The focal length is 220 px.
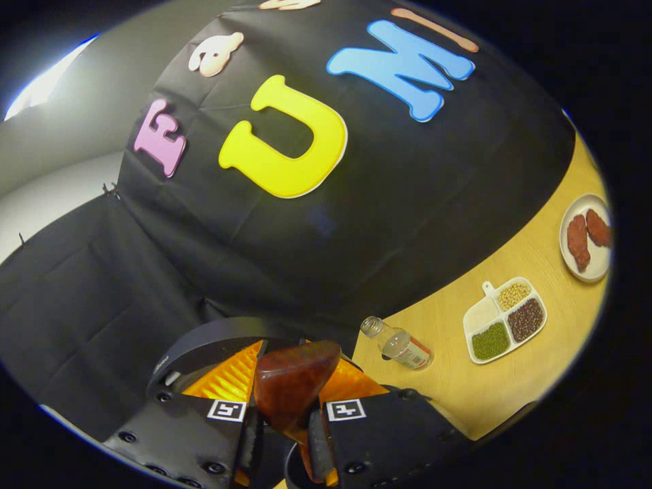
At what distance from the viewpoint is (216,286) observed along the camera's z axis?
0.644 metres

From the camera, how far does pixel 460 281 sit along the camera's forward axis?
48.0cm

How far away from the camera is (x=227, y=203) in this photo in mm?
561

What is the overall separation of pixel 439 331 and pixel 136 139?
1209 millimetres

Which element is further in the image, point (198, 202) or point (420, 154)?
point (198, 202)

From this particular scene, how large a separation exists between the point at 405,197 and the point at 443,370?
418 millimetres

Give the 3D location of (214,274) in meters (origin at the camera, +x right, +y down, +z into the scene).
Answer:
(-0.362, 0.113, 0.638)

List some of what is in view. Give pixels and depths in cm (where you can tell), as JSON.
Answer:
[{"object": "bottle", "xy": [399, 345], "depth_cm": 33.6}, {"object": "spoon", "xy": [294, 387], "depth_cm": 5.8}, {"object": "divided dish", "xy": [504, 319]}, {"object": "plate", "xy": [586, 238]}]

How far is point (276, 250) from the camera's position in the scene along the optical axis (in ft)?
1.944

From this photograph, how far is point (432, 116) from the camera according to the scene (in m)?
0.360

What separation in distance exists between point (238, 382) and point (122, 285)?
2.921 feet

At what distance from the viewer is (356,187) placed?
473 millimetres

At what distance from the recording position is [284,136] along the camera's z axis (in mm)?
450

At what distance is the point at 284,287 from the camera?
0.645 meters

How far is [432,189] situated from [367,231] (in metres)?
0.195

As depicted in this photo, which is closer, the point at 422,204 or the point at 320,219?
the point at 422,204

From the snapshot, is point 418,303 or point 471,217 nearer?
point 471,217

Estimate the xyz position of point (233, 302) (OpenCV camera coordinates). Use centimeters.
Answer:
(-30.2, 22.3, 65.6)
